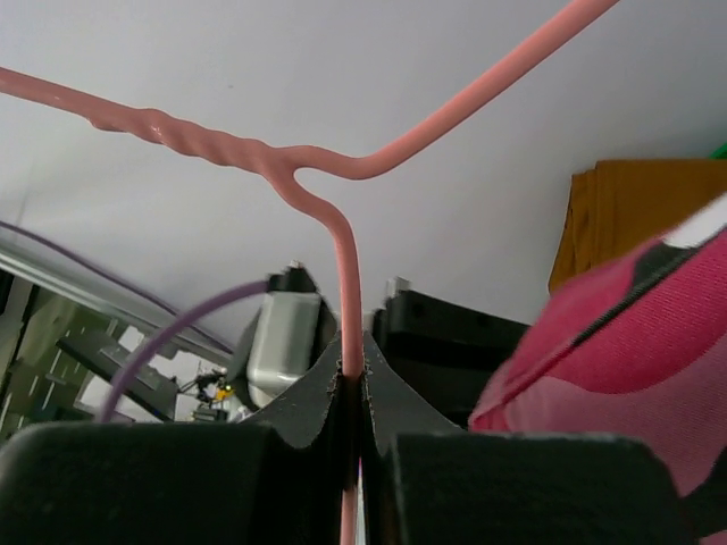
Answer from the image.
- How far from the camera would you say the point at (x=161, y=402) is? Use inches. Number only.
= 28
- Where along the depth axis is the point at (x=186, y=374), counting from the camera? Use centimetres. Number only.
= 375
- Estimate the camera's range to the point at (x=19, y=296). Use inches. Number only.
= 155
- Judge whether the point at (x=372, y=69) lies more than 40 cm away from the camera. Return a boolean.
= true
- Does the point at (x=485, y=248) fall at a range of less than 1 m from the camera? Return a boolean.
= true
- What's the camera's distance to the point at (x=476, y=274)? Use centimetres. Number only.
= 75
